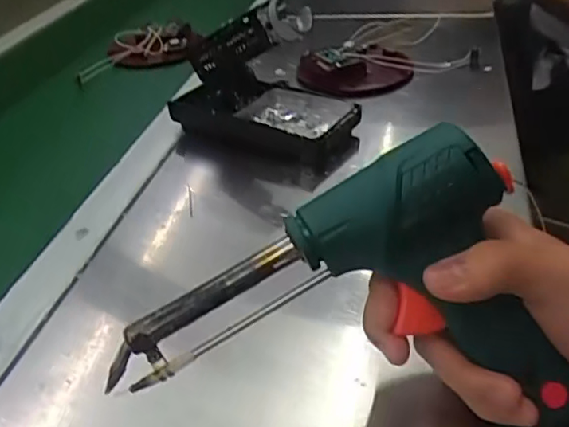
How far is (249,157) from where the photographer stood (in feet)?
1.722

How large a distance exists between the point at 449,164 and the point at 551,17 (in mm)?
848

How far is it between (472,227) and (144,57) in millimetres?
574

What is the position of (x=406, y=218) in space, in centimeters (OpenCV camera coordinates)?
(5.0, 0.2, 24.0)

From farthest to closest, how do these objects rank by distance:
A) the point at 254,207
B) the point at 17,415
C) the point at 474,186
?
the point at 254,207, the point at 17,415, the point at 474,186

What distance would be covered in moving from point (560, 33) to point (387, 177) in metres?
0.847

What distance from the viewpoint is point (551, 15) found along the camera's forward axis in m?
0.941

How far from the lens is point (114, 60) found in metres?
0.740

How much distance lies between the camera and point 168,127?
57.4 centimetres

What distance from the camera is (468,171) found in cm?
24.0

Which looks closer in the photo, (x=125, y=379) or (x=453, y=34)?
(x=125, y=379)

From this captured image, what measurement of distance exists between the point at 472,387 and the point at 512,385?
0.054 ft

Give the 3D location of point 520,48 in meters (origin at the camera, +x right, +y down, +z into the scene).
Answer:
(0.385, -0.269, 0.951)

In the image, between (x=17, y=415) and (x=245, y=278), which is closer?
(x=245, y=278)

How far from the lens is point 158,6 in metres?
1.414

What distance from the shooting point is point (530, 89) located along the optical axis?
93.0cm

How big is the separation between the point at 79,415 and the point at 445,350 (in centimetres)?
18.7

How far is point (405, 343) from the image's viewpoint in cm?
25.9

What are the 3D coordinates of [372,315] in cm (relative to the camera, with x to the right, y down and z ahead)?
(4.1, 4.7, 26.9)

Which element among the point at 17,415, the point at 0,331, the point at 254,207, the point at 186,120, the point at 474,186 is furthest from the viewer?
the point at 254,207

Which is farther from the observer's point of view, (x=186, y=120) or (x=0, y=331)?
(x=186, y=120)

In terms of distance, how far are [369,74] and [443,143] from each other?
39.4cm

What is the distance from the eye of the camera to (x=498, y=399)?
249mm
